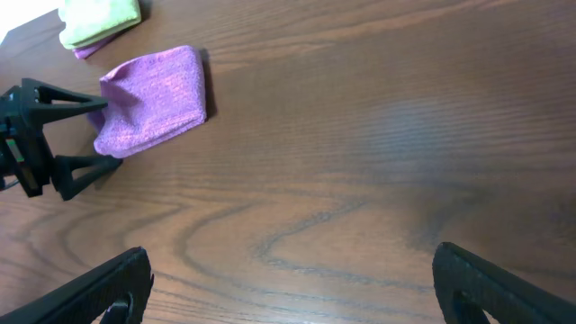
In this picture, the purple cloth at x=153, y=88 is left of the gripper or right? left
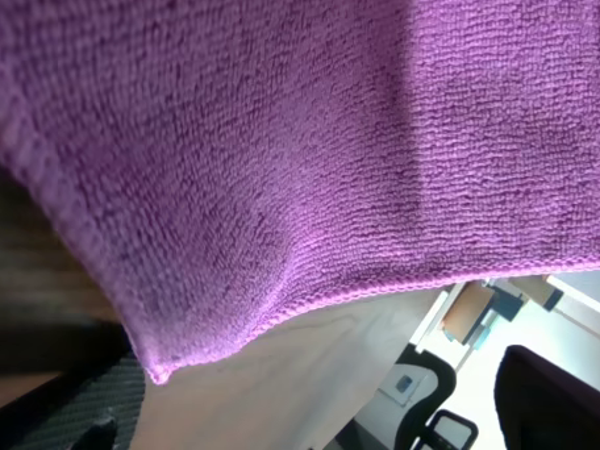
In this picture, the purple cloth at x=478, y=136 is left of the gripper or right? right
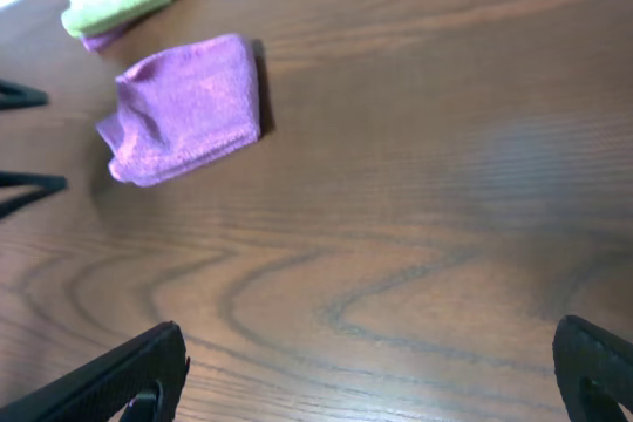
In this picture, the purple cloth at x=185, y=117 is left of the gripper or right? left
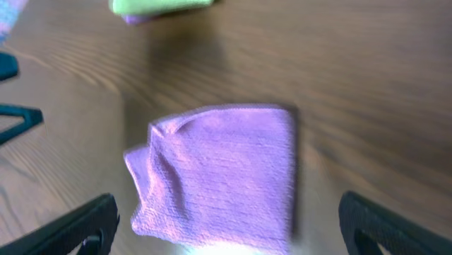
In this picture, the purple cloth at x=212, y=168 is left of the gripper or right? left
